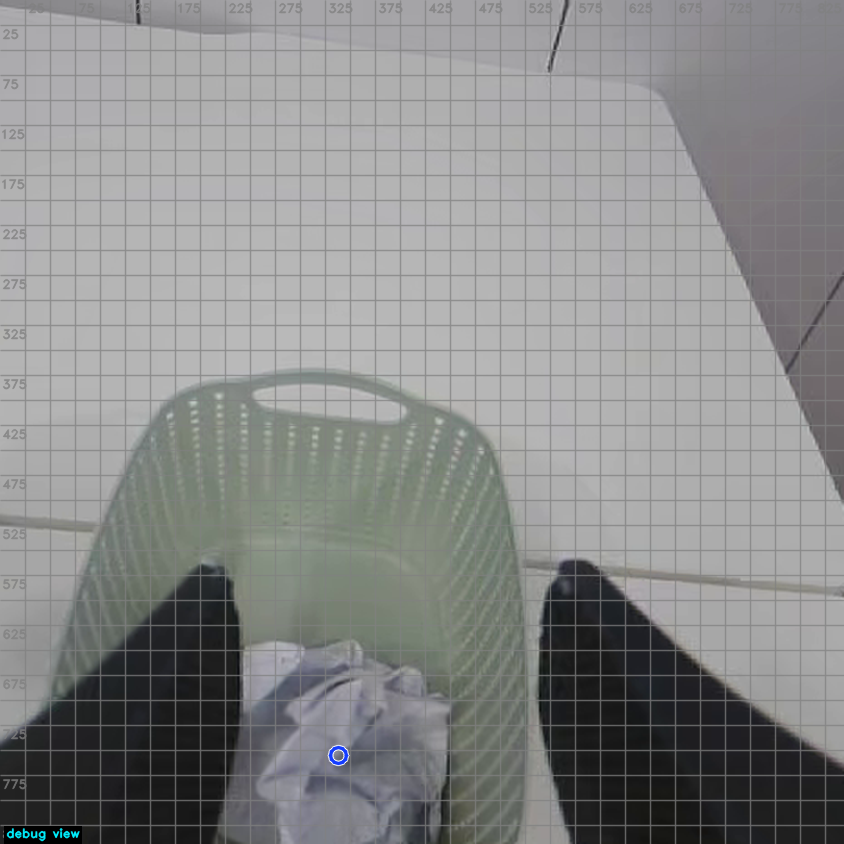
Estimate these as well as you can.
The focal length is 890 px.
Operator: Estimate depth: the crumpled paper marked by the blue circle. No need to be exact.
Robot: 29 centimeters
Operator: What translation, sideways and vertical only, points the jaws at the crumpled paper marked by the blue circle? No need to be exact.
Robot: left: 1 centimeter and down: 16 centimeters
